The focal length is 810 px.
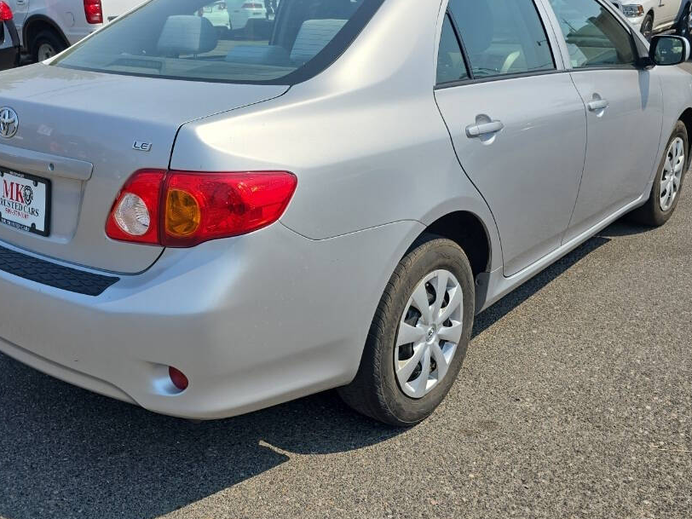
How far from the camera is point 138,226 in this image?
7.52 ft

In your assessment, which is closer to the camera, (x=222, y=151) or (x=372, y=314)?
(x=222, y=151)

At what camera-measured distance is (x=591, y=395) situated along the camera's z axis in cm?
334

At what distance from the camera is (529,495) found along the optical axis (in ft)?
8.83

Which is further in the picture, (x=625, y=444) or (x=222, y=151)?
(x=625, y=444)

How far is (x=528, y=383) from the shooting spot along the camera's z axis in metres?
3.42

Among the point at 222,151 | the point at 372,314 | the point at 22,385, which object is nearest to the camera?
the point at 222,151

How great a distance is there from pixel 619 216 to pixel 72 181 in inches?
129

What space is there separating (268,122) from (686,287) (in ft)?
9.74

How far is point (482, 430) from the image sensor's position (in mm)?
3058

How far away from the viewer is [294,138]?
2389 millimetres

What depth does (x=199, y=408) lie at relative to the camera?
7.79 feet

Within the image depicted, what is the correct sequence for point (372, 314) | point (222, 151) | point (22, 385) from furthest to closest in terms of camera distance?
point (22, 385) > point (372, 314) > point (222, 151)

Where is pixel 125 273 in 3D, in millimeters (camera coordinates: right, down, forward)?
(-648, 40, 2355)

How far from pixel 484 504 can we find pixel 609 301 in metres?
1.94

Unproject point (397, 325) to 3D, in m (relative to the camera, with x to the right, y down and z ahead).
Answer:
(0.17, 0.22, 2.78)

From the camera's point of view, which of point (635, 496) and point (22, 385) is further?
point (22, 385)

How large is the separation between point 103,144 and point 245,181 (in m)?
0.44

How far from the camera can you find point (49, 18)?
33.6 feet

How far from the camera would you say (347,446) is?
293 centimetres

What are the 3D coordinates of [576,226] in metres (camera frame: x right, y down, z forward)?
(1.12, -0.16, 4.05)

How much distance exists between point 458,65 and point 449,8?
0.23m

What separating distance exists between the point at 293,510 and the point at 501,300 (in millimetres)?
2020
